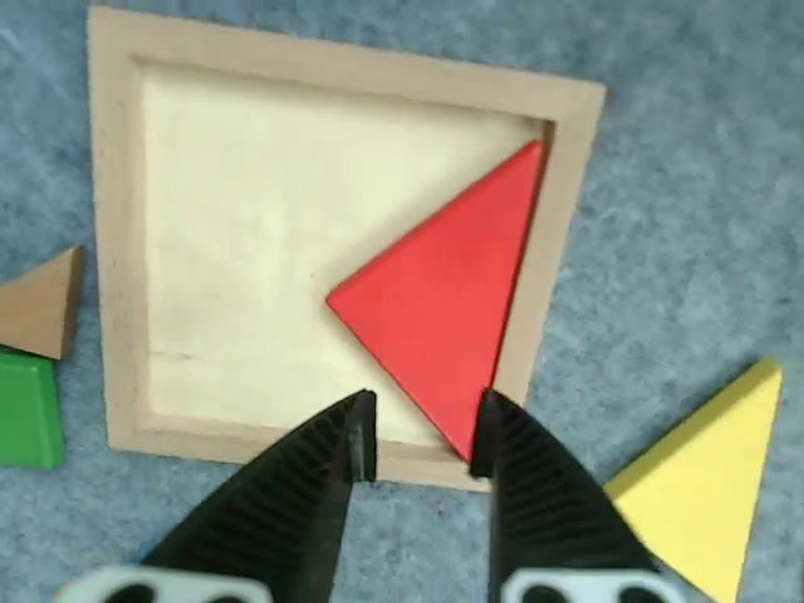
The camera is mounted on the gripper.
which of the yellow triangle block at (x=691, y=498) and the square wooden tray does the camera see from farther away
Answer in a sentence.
Of the yellow triangle block at (x=691, y=498) and the square wooden tray, the one farther from the camera is the yellow triangle block.
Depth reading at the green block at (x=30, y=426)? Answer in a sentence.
The depth of the green block at (x=30, y=426) is 0.164 metres.
